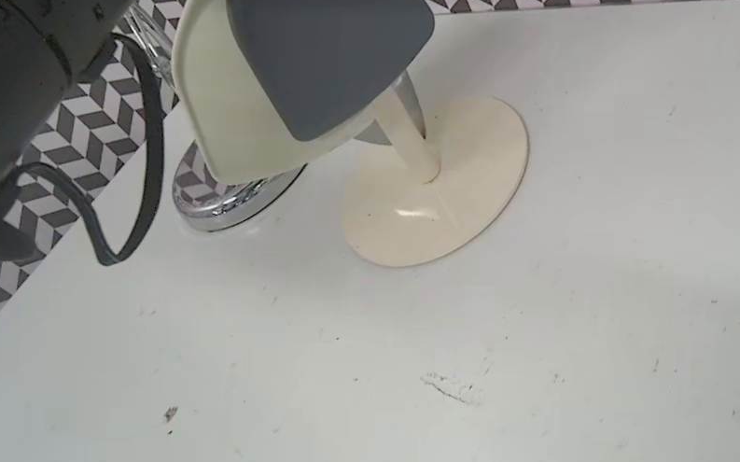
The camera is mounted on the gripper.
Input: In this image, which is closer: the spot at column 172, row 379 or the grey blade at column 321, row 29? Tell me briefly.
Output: The grey blade at column 321, row 29 is in front.
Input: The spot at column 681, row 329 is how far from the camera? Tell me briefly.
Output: 28.3 centimeters.
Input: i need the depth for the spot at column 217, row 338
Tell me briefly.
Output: That's 41.8 centimeters.
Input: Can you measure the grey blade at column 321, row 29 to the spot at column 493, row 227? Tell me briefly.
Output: Roughly 14.3 centimeters in a straight line.
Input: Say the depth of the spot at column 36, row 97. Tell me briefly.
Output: The camera is 17.0 centimeters from the spot at column 36, row 97.
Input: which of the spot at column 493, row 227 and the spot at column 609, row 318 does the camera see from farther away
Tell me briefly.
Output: the spot at column 493, row 227
